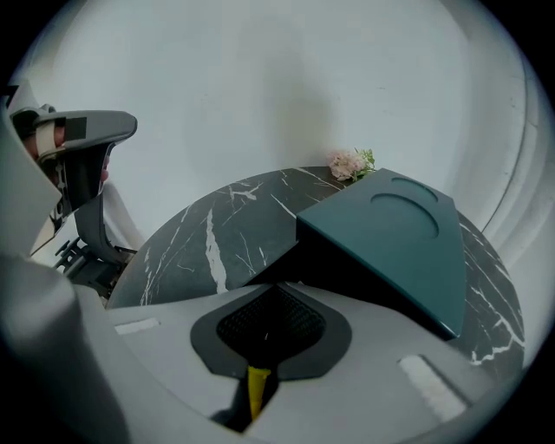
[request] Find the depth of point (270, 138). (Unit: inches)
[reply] Somewhere near 15 in.
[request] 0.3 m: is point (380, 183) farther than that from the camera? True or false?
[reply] False
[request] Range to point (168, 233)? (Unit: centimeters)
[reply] Point (168, 233) sits about 21 cm away.
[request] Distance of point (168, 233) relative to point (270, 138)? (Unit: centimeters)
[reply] I get 39 cm.
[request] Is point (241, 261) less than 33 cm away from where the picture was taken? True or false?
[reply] True
